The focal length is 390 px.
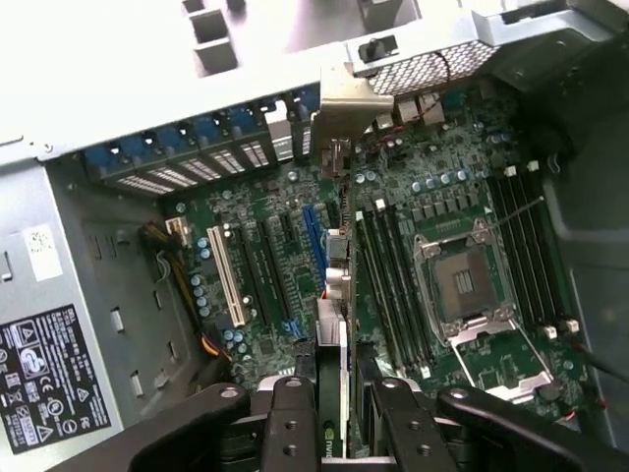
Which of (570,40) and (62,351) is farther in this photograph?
(570,40)

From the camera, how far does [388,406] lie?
9.6 cm

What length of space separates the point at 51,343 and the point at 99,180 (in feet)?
0.315

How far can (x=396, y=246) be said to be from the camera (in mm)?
339

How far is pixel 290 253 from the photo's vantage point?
0.340m

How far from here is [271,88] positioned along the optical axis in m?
0.188

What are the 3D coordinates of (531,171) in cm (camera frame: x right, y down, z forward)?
(19.0, -6.0, 33.4)

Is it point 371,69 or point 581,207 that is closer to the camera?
point 371,69

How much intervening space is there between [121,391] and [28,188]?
0.373ft

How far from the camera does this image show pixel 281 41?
0.351 metres

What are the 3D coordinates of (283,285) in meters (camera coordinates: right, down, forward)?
(-0.026, 0.038, 0.332)

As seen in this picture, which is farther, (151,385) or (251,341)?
(251,341)

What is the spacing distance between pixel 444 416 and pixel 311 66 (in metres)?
0.162

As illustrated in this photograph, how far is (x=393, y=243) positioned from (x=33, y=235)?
25.7 cm

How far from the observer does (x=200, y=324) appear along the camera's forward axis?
33.6 cm

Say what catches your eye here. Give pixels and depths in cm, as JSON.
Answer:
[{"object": "green motherboard", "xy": [432, 158], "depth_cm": 34.2}, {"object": "gpu", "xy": [337, 275], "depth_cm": 15.4}, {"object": "square processor socket", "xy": [462, 285], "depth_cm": 34.4}]

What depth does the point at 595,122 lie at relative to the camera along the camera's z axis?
272 mm

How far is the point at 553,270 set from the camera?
0.344 metres
